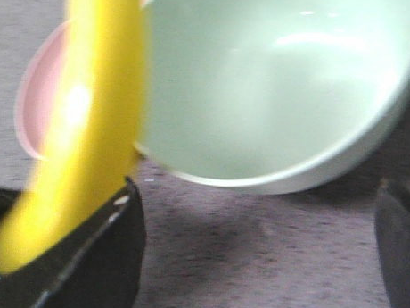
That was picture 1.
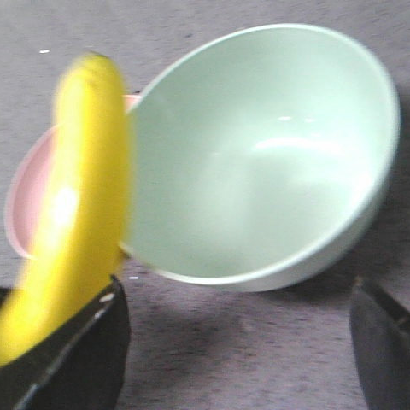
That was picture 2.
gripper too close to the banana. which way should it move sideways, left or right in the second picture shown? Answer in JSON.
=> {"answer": "right"}
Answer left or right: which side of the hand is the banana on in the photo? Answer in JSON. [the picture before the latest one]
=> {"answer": "left"}
